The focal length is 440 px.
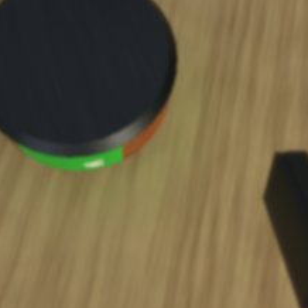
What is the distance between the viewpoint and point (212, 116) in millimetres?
208

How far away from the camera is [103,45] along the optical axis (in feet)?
0.576

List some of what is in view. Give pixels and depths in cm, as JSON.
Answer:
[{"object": "can", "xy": [75, 68], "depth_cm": 17.3}]

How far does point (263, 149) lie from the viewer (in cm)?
20.6

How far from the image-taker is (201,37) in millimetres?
217

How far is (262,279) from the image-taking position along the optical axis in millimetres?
193
